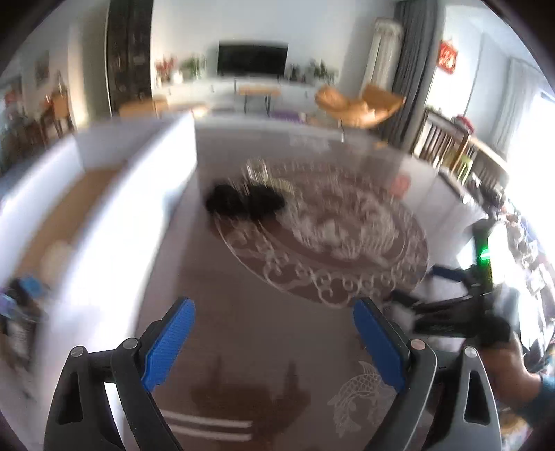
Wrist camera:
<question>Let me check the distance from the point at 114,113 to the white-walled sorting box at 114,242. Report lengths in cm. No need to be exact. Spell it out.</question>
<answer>Three hundred eighty-three centimetres</answer>
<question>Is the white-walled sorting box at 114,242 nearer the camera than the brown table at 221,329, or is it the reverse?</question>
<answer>The white-walled sorting box</answer>
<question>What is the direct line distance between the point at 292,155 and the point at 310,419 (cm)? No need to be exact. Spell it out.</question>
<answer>Forty-five centimetres</answer>
